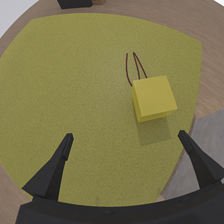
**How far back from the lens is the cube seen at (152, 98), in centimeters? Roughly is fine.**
17 cm

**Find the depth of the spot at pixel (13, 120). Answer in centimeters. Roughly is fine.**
26 cm

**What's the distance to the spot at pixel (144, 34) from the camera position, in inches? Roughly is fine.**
11 in

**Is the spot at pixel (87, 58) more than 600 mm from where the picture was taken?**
no

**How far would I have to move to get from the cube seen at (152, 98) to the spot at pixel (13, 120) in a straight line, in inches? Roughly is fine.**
15 in

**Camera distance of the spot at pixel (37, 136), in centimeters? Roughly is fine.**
24 cm

